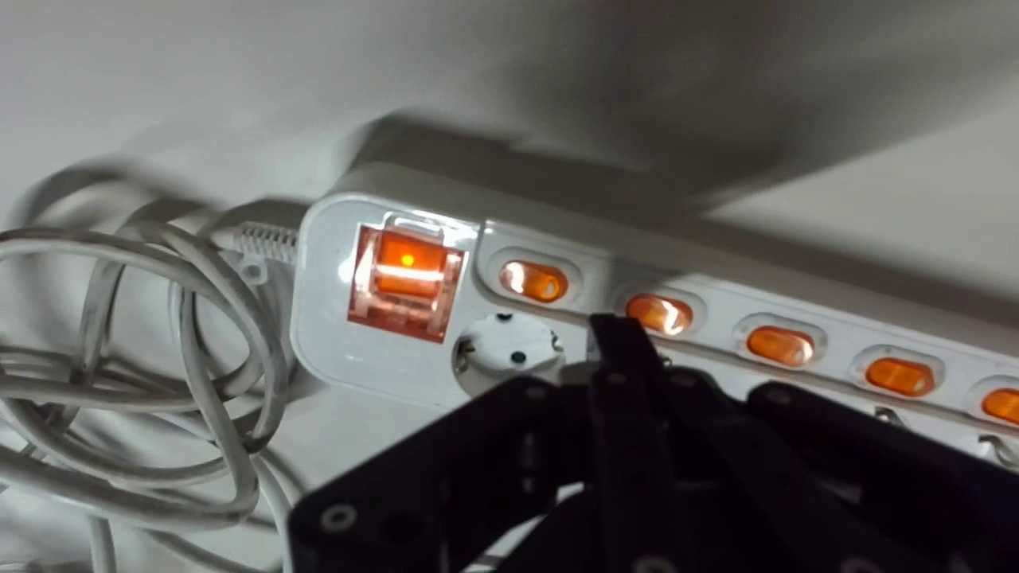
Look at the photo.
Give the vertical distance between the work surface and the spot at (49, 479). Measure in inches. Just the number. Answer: 4
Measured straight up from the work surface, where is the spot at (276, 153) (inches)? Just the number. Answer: 0
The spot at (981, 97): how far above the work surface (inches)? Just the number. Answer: 0
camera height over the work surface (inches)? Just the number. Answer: 8
